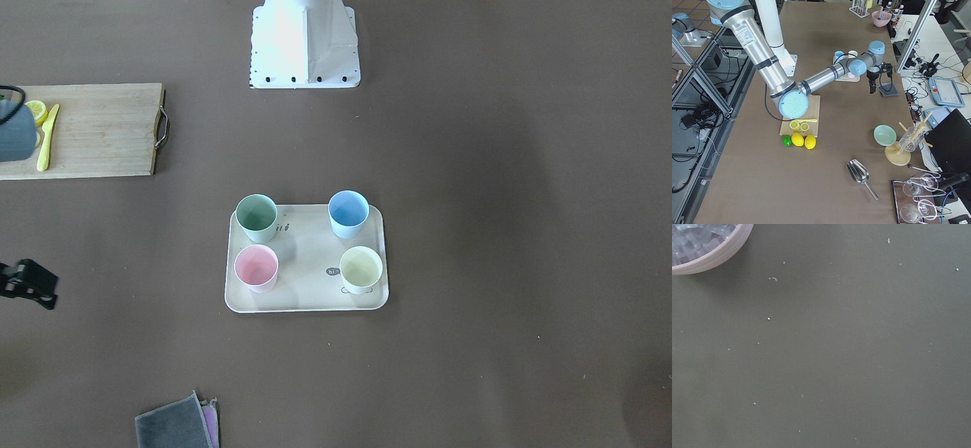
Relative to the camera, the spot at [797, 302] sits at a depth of 0.395 metres.
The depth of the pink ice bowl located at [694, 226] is 0.357 metres.
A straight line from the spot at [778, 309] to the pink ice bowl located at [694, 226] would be 0.140 metres long.
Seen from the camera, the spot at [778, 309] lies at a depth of 0.395 metres.
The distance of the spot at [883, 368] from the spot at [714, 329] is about 0.226 metres.
